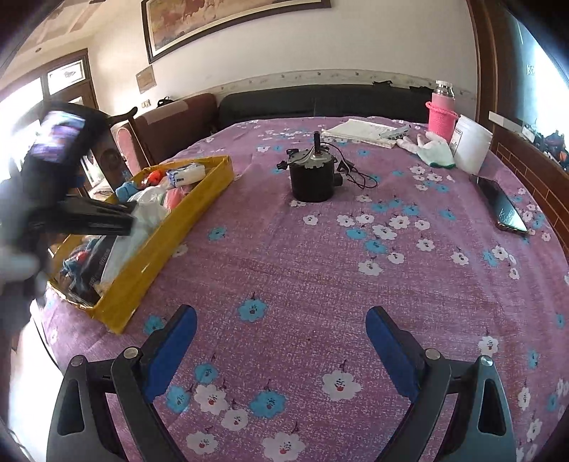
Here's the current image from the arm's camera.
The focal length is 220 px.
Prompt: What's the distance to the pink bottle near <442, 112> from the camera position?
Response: About 0.358m

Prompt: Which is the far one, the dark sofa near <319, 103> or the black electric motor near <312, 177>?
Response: The dark sofa

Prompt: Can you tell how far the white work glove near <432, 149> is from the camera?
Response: About 0.325m

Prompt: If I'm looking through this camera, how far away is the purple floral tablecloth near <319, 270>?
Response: About 0.193m

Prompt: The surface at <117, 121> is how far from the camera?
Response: About 0.639m

